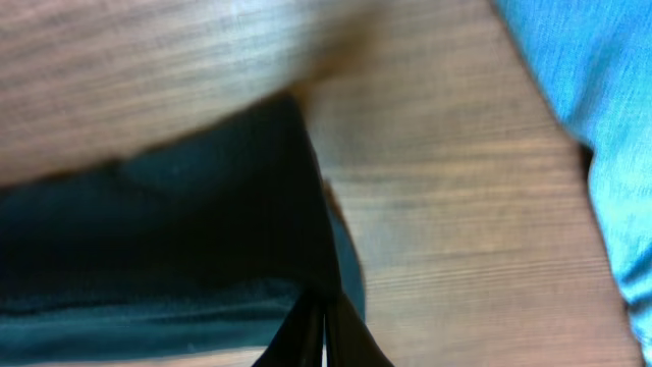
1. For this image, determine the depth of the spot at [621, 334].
0.242 metres
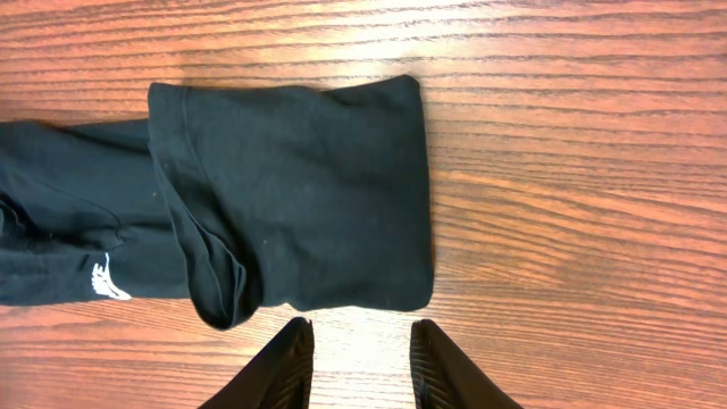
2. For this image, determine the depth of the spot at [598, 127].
0.217 metres
